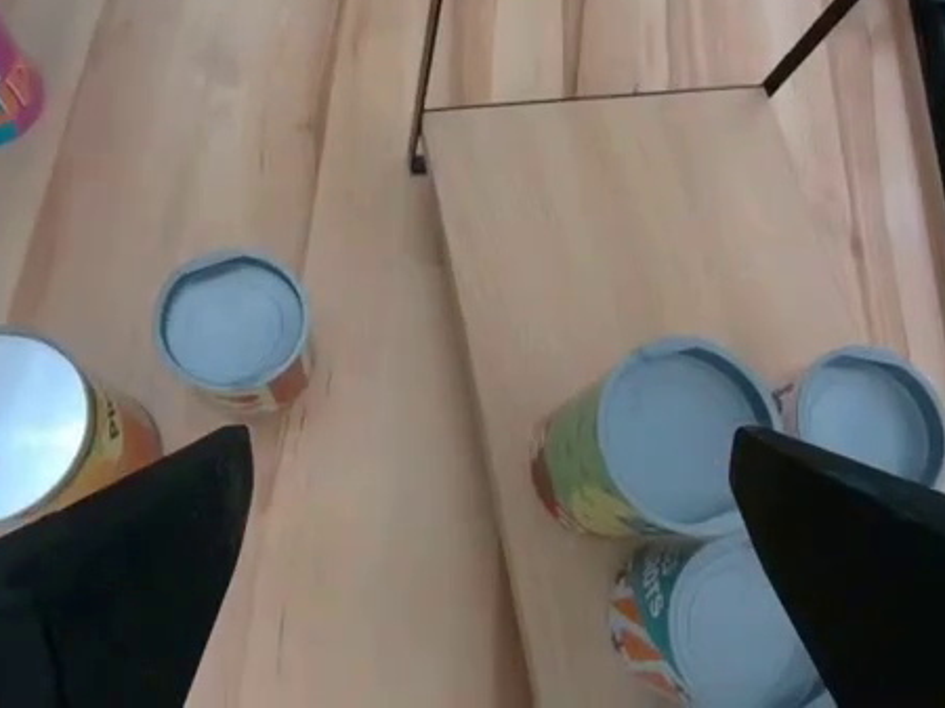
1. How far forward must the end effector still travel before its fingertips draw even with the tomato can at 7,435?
Looks like 10.3 cm.
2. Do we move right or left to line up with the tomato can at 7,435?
From what I can see, left.
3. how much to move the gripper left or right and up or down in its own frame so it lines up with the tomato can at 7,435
Shift 15.4 cm to the left and 5.5 cm down.
